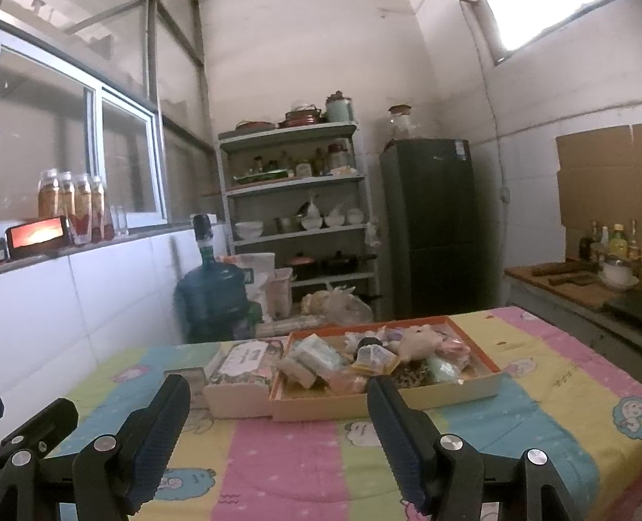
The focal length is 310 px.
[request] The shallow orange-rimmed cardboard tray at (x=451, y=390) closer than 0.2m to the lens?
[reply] No
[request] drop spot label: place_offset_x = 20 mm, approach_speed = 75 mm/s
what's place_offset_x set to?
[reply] place_offset_x is 20 mm.
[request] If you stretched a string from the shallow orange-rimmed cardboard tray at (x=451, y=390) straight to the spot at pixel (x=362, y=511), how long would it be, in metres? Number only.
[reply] 0.18
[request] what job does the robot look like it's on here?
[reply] Probably sorting or packing small items
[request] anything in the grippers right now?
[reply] No, both grippers look open and empty.
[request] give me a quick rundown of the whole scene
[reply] Two black grippers reach in over a table with a colourful patterned cloth, where a shallow box of mixed wrapped items sits next to a smaller box. Behind it are a metal shelf of dishes and pots, a dark fridge and a big blue water jug. Windows and a ledge with bottles run along the left, and a counter with more bottles is on the right.
